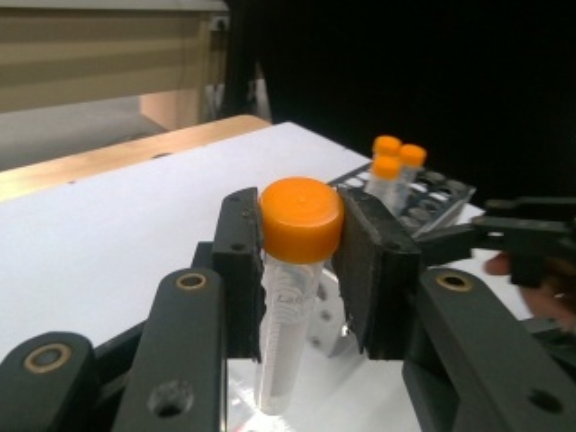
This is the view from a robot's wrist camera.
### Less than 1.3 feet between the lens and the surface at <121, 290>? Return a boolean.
true

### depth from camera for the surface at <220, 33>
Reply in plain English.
From where the picture was taken, the surface at <220, 33> is about 5.8 feet away.

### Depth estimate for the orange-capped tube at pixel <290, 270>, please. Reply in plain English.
Measured from the camera, the orange-capped tube at pixel <290, 270> is 0.4 feet away.

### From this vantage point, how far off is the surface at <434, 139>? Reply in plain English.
Looking through the camera, the surface at <434, 139> is about 3.8 feet away.

